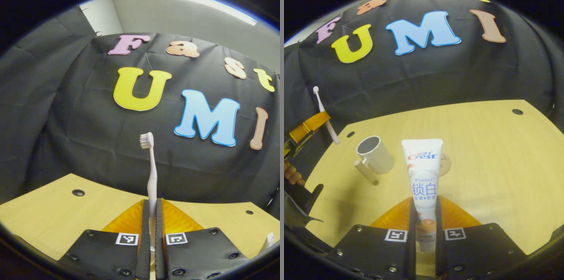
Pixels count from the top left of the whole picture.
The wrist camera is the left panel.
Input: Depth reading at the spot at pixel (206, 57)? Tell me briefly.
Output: That's 605 mm.
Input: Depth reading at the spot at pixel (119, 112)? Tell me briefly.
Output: That's 637 mm.
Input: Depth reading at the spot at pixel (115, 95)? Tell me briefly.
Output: That's 647 mm.
